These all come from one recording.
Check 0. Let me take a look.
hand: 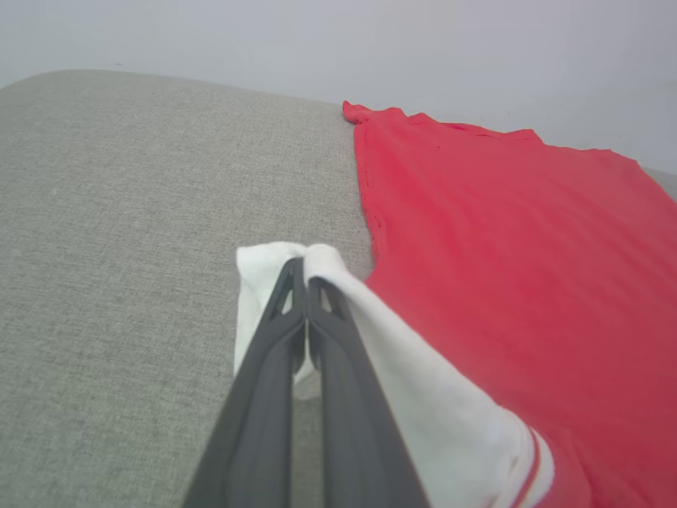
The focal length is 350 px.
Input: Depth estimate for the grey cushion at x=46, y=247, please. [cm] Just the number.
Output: 19.0
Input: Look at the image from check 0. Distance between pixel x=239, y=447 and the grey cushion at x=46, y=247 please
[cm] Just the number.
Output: 21.0
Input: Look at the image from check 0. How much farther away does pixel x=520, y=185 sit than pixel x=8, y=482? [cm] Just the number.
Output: 19.5
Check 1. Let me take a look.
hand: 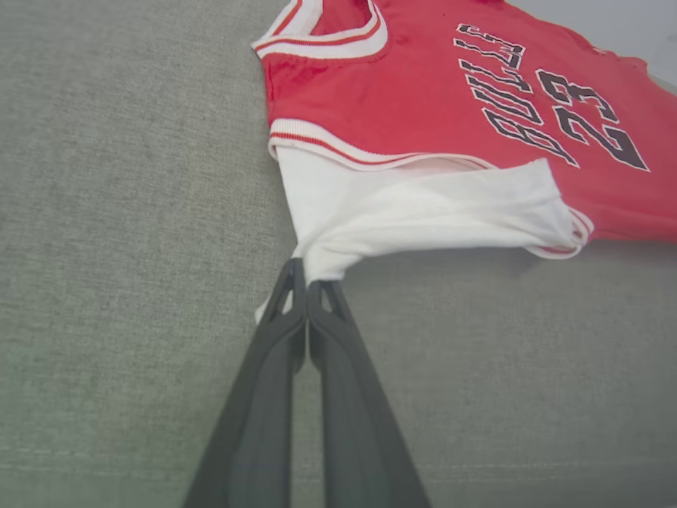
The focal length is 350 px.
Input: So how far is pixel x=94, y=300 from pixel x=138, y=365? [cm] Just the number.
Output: 3.1
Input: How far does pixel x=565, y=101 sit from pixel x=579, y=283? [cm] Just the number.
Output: 17.1
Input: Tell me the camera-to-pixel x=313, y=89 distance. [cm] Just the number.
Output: 19.4
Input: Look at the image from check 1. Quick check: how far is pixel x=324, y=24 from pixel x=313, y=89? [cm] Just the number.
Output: 6.6
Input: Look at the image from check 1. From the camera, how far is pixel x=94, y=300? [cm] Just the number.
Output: 12.8
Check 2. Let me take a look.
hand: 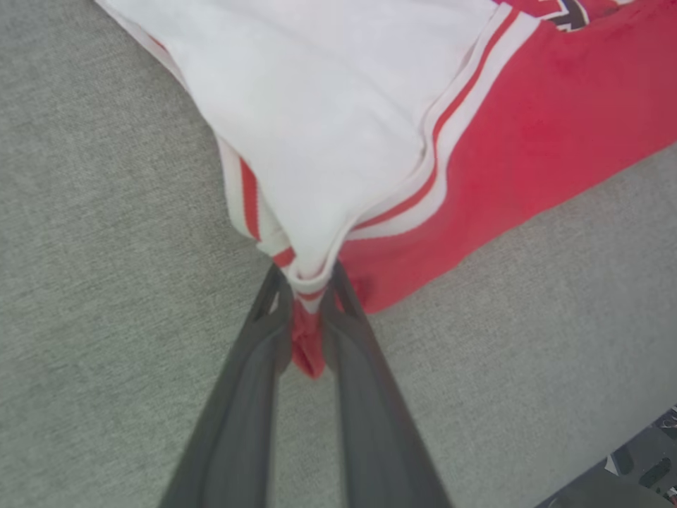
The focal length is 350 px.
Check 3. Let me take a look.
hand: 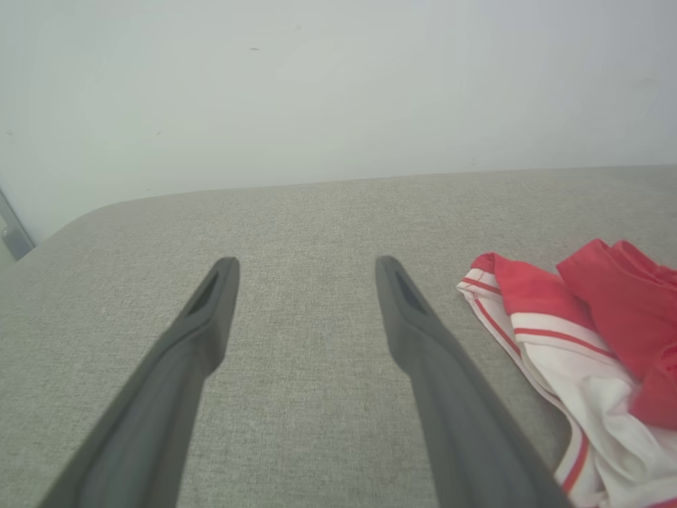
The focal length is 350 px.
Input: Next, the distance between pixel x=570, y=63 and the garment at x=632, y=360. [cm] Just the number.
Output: 57.7
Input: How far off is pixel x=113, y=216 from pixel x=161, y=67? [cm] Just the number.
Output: 29.3
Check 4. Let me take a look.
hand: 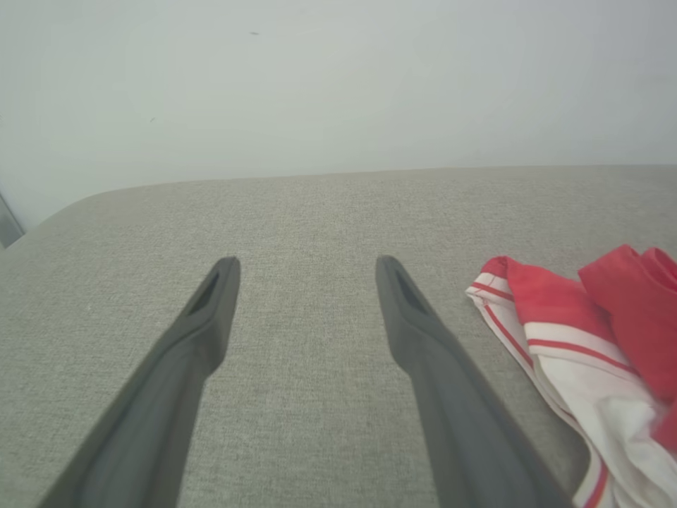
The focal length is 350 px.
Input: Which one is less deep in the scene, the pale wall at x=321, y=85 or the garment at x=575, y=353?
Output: garment
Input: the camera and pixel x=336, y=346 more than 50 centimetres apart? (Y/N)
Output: N
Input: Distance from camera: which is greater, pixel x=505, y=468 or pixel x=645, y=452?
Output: pixel x=645, y=452
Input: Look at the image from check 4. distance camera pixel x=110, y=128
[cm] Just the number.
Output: 60.7
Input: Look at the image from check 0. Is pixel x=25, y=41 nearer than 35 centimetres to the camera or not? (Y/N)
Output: N
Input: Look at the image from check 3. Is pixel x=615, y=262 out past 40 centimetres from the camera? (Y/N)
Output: N
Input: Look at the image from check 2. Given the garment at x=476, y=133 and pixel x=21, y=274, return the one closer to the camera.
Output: pixel x=21, y=274
